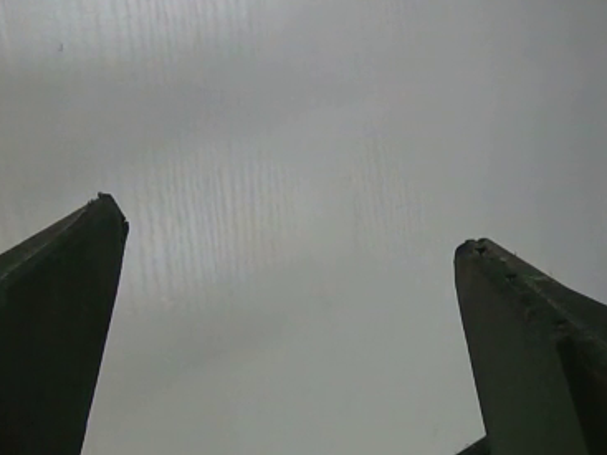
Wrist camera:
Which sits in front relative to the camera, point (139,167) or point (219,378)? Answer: Point (139,167) is nearer.
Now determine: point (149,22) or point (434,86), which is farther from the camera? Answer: Point (434,86) is the farther one.
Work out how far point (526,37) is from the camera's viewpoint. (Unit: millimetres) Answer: Roughly 368 millimeters from the viewpoint.
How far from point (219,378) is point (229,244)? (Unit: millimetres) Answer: Somewhere around 60 millimeters.
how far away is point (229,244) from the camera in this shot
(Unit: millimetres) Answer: The camera is 283 millimeters from point (229,244).
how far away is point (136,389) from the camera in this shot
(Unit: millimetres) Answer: Estimated at 272 millimeters.
